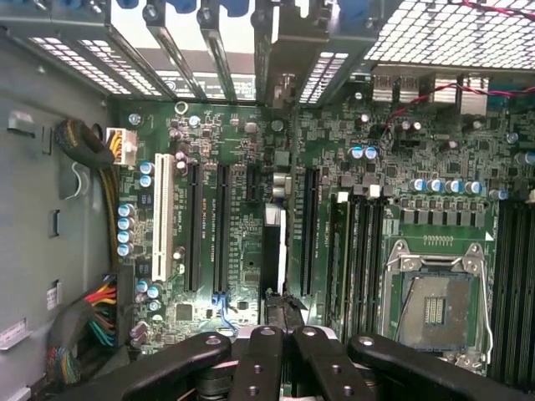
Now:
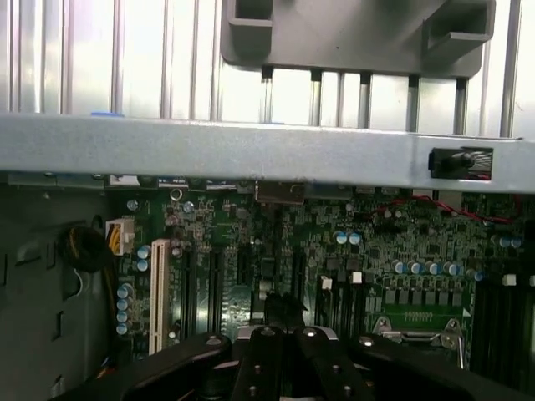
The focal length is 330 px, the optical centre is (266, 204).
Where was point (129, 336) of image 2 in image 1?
[130, 260]
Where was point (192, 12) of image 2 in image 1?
out of view
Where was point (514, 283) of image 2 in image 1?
out of view
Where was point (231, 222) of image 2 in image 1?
[239, 138]
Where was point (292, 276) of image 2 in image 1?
[305, 195]
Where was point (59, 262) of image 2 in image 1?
[56, 152]
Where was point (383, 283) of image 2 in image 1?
[400, 204]
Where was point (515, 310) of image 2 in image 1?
out of view
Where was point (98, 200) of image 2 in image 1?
[98, 108]
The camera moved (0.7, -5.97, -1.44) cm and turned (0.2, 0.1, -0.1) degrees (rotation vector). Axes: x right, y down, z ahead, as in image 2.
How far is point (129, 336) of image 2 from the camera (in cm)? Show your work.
Same point in image 1: (130, 260)
Lens distortion: small
With the camera's turn undone = (130, 260) rotated by (-0.2, -0.1, 0.1) degrees = (129, 261)
Disparity in y = 261 - 336 = -75 px
Pixels from centre = 261 - 204 = 57 px
Depth = (focal length · move down - pixels from centre · move ahead) / disparity = (330 · (-5.97) - 57 · (-1.44)) / (-75) = (-1970.1 - (-82.08)) / (-75) = -1888.02 / (-75) = 25.2 cm
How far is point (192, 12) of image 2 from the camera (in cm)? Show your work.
Same point in image 1: out of view, so can't triangulate
Estimated depth ≈ 25.8 cm
